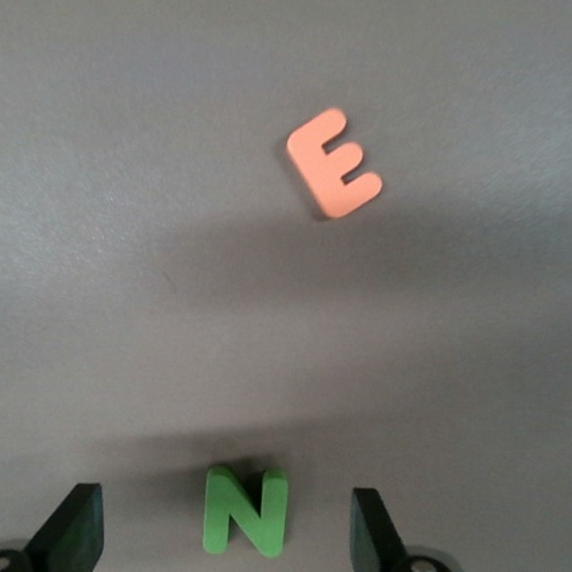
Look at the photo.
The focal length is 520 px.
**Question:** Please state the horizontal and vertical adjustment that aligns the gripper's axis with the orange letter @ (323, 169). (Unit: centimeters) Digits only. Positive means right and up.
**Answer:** [3.1, 11.1]

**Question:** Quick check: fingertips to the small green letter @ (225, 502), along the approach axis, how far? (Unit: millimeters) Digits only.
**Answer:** 23

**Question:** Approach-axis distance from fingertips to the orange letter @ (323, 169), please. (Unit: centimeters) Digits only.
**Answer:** 1.6

